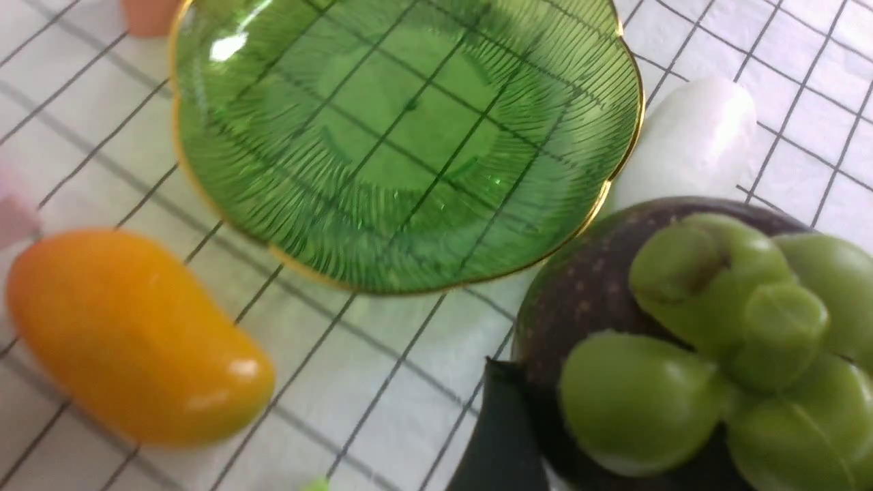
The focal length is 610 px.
- the mango at pixel (129, 334) real-world length: 12.4 cm
- depth at the mango at pixel (129, 334): 26.1 cm
